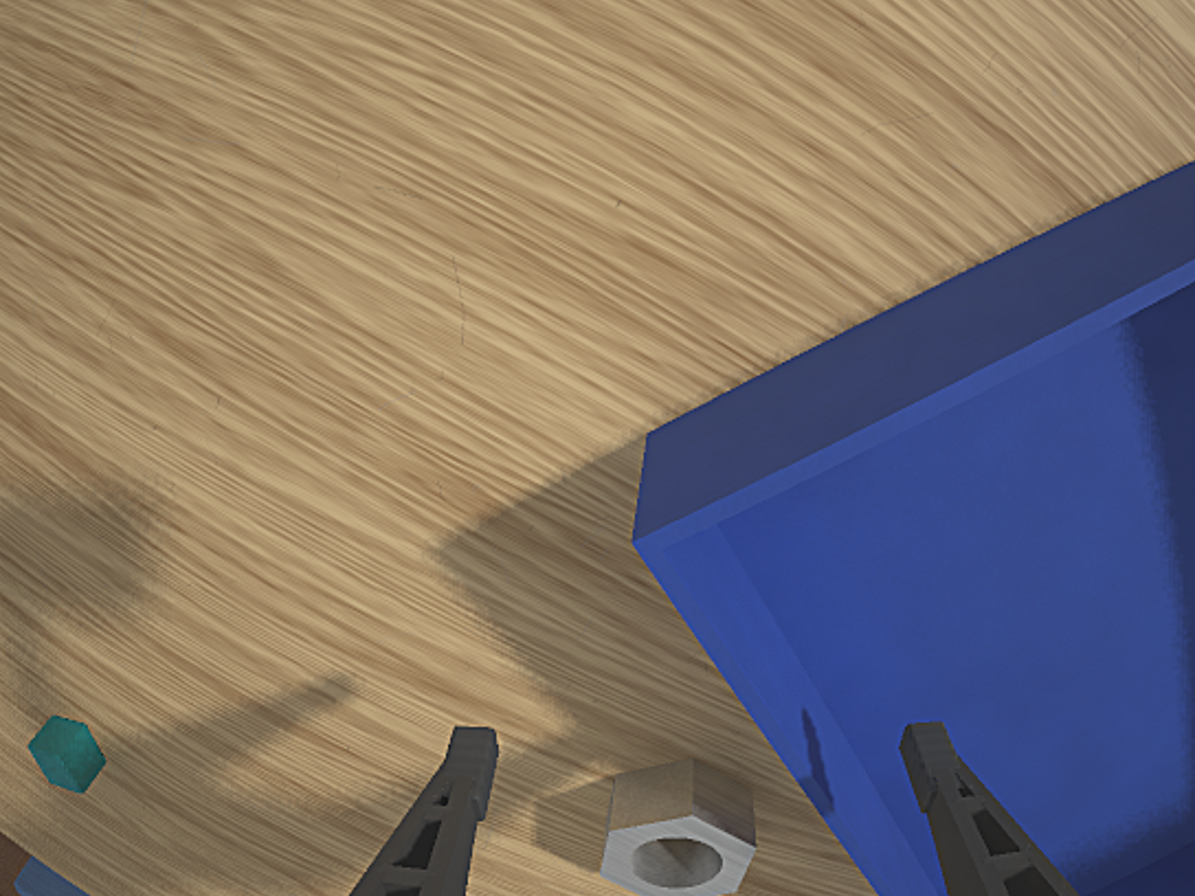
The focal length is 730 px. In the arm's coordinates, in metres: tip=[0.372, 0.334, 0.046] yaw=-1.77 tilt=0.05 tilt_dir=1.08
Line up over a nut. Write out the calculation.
Nut: at (677, 811)
Spot straight below the gripper: (701, 608)
Gap right in the picture ≈ -0.003 m
Gap up in the picture ≈ -0.051 m
Picture right, in the arm's axes = (cos(yaw), sin(yaw)) = (cos(-1.77), sin(-1.77)) = (-0.198, -0.980)
Picture up, in the arm's axes = (-sin(yaw), cos(yaw)) = (0.980, -0.198)
Move = gap right × picture right + gap up × picture up = -0.003 × (-0.198, -0.980) + (-0.051) × (0.980, -0.198) = (-0.049, 0.013) m
Goal = tip + move = (0.372, 0.334) + (-0.049, 0.013) = (0.323, 0.347) m
Distance to move = √((-0.049)² + 0.013²) = 0.051 m
Lined up before the move (within 0.02 m)? 0.051 ≥ 0.02, so no
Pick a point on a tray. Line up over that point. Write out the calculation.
Tray: at (1084, 543)
Spot straight below the gripper: (701, 608)
Gap right in the picture ≈ 0.090 m
Gap up in the picture ≈ 0.020 m
Picture right, in the arm's axes = (cos(yaw), sin(yaw)) = (cos(-1.77), sin(-1.77)) = (-0.198, -0.980)
Picture up, in the arm's axes = (-sin(yaw), cos(yaw)) = (0.980, -0.198)
Move = gap right × picture right + gap up × picture up = 0.090 × (-0.198, -0.980) + 0.020 × (0.980, -0.198) = (0.002, -0.092) m
Goal = tip + move = (0.372, 0.334) + (0.002, -0.092) = (0.374, 0.242) m
Distance to move = √(0.002² + (-0.092)²) = 0.092 m
Lined up before the move (within 0.02 m)? 0.092 ≥ 0.02, so no
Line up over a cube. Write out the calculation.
Cube: at (66, 754)
Spot straight below the gripper: (701, 608)
Gap right in the picture ≈ -0.220 m
Gap up in the picture ≈ -0.075 m
Picture right, in the arm's axes = (cos(yaw), sin(yaw)) = (cos(-1.77), sin(-1.77)) = (-0.198, -0.980)
Picture up, in the arm's axes = (-sin(yaw), cos(yaw)) = (0.980, -0.198)
Move = gap right × picture right + gap up × picture up = -0.220 × (-0.198, -0.980) + (-0.075) × (0.980, -0.198) = (-0.030, 0.230) m
Goal = tip + move = (0.372, 0.334) + (-0.030, 0.230) = (0.342, 0.564) m
Distance to move = √((-0.030)² + 0.230²) = 0.232 m
Lined up before the move (within 0.02 m)? 0.232 ≥ 0.02, so no
